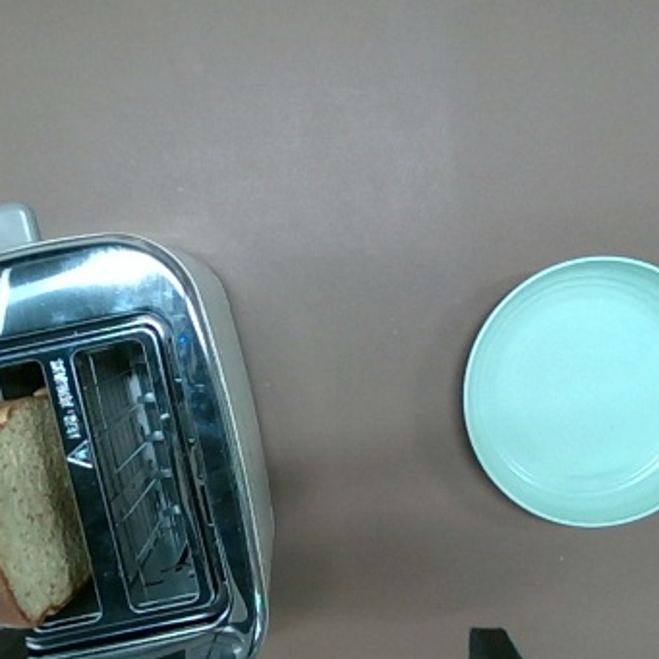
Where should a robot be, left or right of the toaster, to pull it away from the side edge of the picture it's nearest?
Right.

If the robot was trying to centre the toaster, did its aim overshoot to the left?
No.

